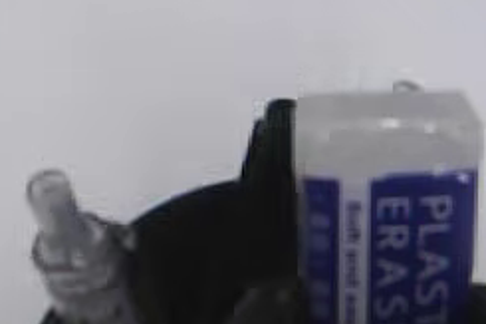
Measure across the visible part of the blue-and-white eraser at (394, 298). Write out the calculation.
True size ~ 1.7 cm
Edge pixels: (309, 300), (466, 297)
Size in the image = sqrt((466 - 309)**2 + (300 - 297)**2) = 157 px
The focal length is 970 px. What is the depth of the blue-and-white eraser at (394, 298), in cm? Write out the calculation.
Depth = focal length * true size / size in the image = 970 * 1.7 / 157 = 10.5 cm
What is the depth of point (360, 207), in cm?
10.0
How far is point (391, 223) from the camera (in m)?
0.101
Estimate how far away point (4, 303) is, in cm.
24.8
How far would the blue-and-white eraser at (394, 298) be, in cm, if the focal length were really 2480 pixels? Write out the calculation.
Depth = focal length * true size / size in the image = 2480 * 1.7 / 157 = 26.9 cm
